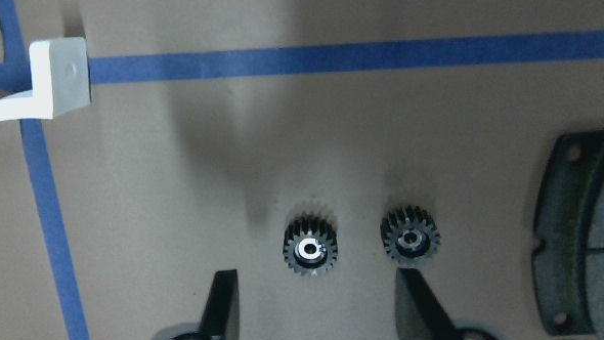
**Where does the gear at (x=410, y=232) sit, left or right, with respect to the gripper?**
Compared with the jaws, the gear at (x=410, y=232) is off to the right.

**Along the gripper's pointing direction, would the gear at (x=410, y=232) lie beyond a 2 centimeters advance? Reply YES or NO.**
YES

